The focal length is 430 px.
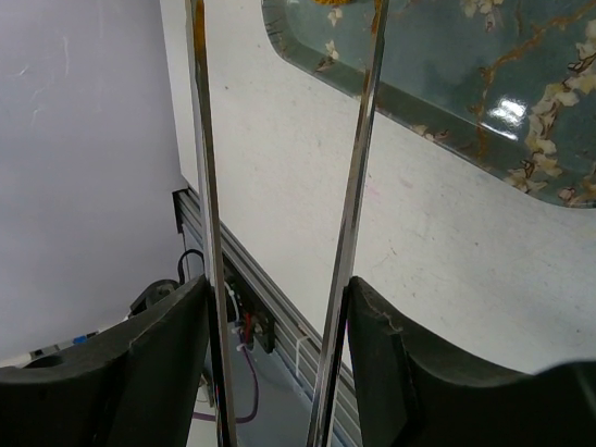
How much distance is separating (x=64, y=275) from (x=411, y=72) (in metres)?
0.783

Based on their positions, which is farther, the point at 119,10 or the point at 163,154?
the point at 163,154

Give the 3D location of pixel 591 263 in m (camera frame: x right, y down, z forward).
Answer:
(0.131, 0.018, 0.188)

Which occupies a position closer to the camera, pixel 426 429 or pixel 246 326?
pixel 426 429

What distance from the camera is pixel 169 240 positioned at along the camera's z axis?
0.890m

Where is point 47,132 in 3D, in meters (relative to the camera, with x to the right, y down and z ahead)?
(-0.407, -0.148, 0.690)

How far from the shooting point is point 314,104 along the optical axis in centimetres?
35.0

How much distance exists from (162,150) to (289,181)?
1.492ft

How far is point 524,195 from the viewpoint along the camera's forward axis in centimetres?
20.8

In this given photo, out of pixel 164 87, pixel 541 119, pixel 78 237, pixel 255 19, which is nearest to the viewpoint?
pixel 541 119

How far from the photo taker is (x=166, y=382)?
0.310ft

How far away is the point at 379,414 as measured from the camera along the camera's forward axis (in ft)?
0.303

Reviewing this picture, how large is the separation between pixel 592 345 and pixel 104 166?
2.485ft

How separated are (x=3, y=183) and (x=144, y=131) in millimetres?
240

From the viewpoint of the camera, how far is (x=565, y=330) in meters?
0.206

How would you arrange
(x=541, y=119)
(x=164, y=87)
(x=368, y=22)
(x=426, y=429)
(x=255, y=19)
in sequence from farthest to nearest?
1. (x=164, y=87)
2. (x=255, y=19)
3. (x=368, y=22)
4. (x=541, y=119)
5. (x=426, y=429)

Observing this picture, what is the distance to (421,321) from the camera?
0.985 ft

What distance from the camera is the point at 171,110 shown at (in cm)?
76.5

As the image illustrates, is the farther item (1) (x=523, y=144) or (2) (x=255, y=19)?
(2) (x=255, y=19)

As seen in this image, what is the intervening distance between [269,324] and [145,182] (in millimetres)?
405

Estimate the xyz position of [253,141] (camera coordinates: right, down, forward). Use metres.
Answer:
(-0.049, -0.090, 0.476)

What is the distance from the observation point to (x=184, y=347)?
0.109 metres

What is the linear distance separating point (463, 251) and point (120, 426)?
222 millimetres
